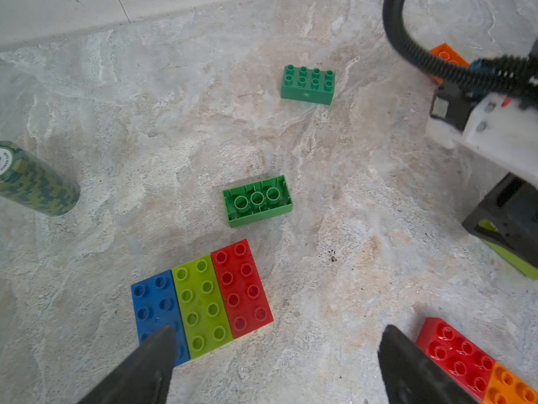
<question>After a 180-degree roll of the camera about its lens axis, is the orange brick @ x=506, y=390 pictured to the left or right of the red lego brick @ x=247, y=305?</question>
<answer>left</answer>
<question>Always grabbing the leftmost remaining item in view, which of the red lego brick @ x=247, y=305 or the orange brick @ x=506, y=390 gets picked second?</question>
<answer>the orange brick</answer>
